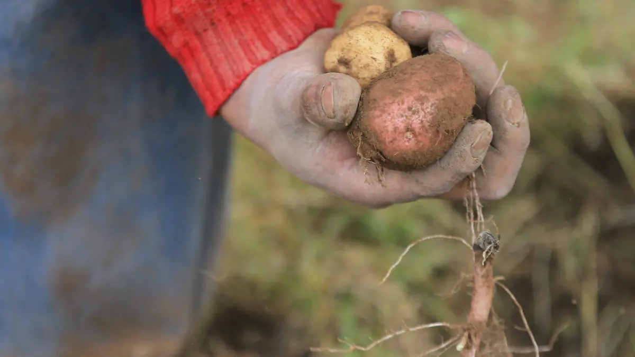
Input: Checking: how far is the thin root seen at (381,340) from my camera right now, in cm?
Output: 36.6 centimetres.
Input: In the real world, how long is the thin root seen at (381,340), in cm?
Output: 7.7 centimetres.
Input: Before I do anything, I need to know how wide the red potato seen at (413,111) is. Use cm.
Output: 4.7 centimetres.
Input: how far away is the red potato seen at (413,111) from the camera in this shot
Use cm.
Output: 33.0 centimetres.
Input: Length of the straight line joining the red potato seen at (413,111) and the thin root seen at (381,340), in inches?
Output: 4.7 inches.
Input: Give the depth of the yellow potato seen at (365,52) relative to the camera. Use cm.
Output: 35.3 centimetres.
